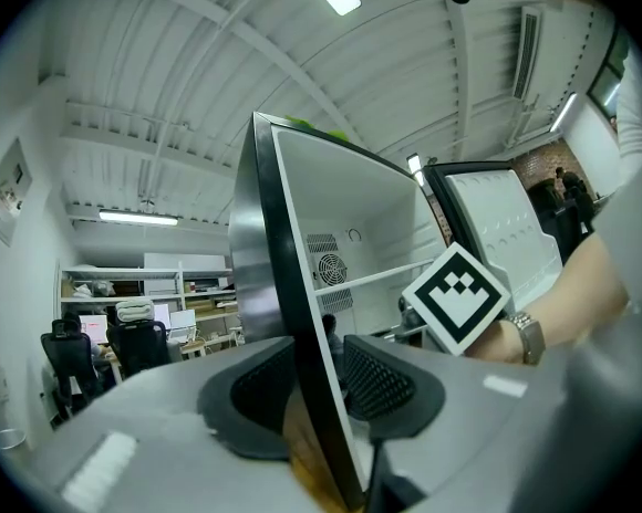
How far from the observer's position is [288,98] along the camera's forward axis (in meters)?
1.338

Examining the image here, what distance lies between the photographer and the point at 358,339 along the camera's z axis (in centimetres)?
10.2

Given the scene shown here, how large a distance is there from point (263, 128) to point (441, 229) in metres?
0.414

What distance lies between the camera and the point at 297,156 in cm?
21.6

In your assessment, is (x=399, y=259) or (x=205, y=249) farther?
(x=205, y=249)

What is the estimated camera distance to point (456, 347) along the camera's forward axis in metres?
0.091

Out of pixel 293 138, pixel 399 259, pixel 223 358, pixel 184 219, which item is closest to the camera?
pixel 223 358

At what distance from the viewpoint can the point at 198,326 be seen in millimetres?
2562

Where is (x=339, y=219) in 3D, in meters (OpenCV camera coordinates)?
(0.051, -0.104, 0.459)

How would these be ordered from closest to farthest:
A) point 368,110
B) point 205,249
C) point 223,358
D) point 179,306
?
point 223,358
point 368,110
point 179,306
point 205,249

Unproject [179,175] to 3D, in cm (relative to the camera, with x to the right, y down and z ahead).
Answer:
(-197.9, -114.3, 177.0)

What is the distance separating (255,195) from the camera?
0.143 meters

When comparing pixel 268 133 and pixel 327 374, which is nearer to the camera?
pixel 327 374

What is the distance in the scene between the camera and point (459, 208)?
0.318 meters

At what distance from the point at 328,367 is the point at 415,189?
1.432ft

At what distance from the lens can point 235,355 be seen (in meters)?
0.077

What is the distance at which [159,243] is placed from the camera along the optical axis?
8.852 ft

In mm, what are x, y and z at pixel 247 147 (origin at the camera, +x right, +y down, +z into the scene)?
(-89, -133, 171)

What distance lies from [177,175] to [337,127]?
2291 millimetres

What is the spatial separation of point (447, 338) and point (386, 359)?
0.060 m

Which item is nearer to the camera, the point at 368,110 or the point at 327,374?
the point at 327,374

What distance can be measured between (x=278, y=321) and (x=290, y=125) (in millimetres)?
230

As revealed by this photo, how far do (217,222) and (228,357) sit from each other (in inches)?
155.48
